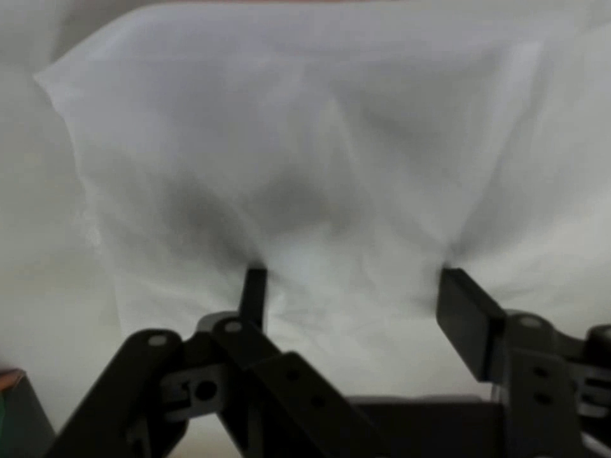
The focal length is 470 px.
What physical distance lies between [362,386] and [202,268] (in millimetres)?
93

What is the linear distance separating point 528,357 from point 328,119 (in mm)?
79

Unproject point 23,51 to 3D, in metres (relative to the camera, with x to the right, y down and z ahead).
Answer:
(-0.073, -0.046, 0.116)

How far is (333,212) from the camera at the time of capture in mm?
153

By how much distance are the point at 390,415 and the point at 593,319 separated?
0.471 feet

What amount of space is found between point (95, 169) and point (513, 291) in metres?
0.153

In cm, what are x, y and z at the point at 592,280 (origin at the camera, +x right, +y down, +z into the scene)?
(10.9, 2.0, 18.6)

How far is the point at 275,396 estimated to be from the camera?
88 millimetres

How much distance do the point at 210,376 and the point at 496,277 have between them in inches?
4.46

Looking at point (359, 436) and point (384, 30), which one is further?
point (384, 30)

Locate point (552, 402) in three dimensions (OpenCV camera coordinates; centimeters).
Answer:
(4.5, 3.2, 9.0)

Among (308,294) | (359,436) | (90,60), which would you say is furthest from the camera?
(308,294)

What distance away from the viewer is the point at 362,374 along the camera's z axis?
0.199 meters

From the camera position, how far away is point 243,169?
0.462 ft

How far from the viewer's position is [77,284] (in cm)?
15.6

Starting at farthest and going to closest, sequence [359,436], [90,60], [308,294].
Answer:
[308,294] > [90,60] > [359,436]

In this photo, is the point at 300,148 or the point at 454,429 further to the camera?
the point at 300,148

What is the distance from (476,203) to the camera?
0.158 meters

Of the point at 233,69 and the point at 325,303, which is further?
the point at 325,303

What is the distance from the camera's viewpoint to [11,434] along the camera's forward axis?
16.2 centimetres

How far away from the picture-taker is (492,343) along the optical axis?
0.137 meters

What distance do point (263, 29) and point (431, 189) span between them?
7.2 centimetres

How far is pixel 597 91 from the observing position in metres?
0.145
